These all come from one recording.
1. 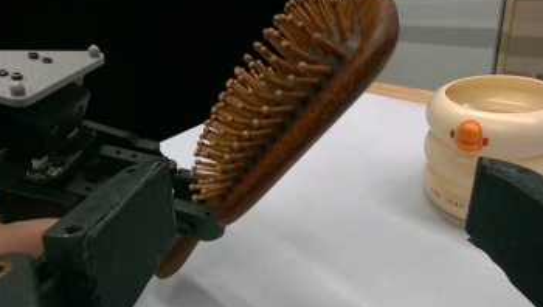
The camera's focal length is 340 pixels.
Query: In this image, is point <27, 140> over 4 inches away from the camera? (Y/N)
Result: Y.
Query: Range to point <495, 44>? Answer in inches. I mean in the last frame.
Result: 48.7
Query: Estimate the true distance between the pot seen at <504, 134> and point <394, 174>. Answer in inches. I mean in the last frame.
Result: 5.4
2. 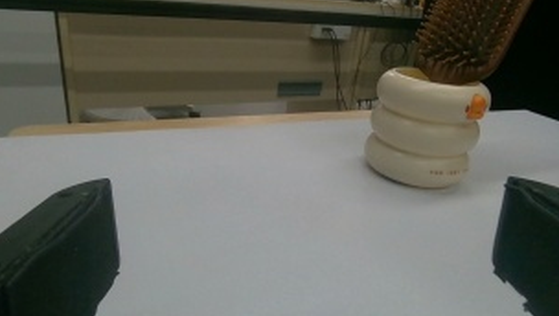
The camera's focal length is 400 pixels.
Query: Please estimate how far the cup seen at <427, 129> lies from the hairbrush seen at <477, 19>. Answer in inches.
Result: 4.5
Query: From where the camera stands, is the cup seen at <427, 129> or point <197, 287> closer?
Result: point <197, 287>
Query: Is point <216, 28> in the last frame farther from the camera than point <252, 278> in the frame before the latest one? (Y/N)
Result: Y.
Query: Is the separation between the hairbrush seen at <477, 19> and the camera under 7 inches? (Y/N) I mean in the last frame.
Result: N.
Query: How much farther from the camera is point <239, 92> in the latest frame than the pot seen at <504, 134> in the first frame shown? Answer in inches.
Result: 55.0
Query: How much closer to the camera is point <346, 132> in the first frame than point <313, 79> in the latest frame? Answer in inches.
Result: 50.7
